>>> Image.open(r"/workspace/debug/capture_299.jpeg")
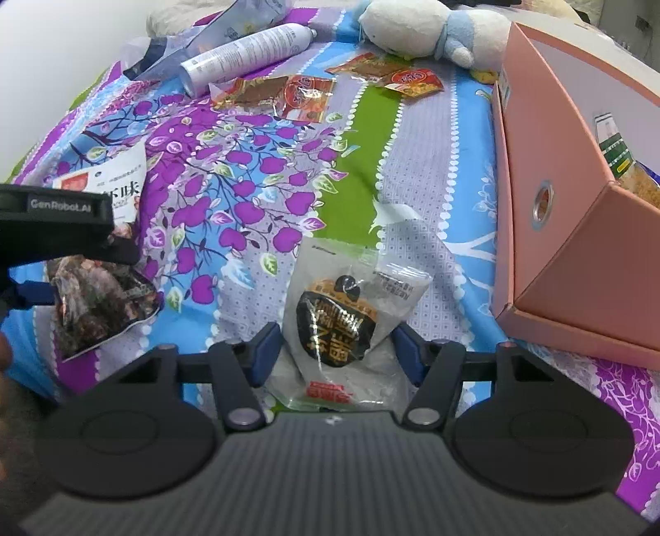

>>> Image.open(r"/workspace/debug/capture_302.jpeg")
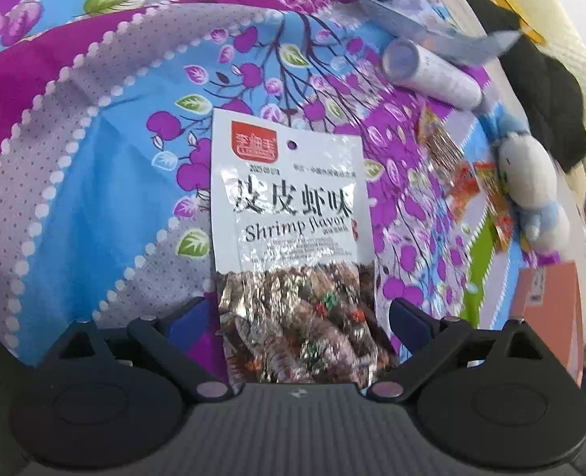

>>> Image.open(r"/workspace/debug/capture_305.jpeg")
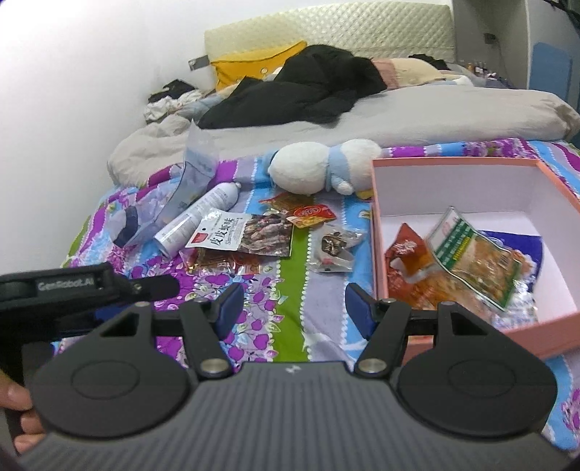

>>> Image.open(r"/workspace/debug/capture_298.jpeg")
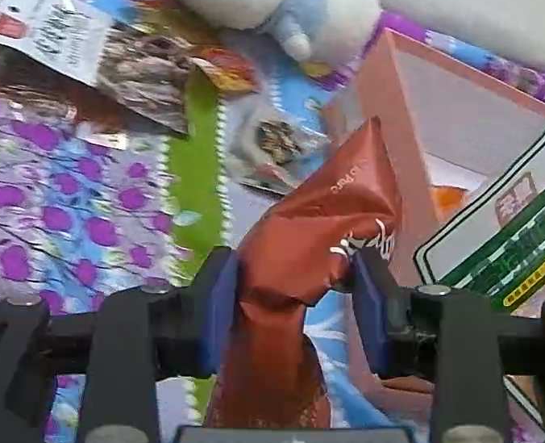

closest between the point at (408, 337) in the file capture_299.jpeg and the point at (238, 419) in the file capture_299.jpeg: point at (238, 419) in the file capture_299.jpeg
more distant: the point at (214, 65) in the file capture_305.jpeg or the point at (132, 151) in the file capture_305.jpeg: point at (214, 65) in the file capture_305.jpeg
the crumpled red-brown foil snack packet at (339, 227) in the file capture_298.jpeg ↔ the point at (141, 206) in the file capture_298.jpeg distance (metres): 0.287
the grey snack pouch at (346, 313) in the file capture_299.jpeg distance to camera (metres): 0.124
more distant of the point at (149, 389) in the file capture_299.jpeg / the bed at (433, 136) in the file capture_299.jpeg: bed at (433, 136) in the file capture_299.jpeg
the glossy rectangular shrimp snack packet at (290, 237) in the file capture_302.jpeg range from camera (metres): 0.183
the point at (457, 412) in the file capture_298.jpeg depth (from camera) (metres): 0.070
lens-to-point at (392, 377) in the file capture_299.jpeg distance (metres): 0.119
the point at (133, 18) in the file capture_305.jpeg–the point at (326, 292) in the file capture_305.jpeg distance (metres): 2.188
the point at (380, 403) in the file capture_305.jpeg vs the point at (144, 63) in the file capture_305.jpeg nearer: point at (380, 403) in the file capture_305.jpeg
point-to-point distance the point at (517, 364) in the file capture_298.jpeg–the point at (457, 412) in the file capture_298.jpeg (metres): 0.032
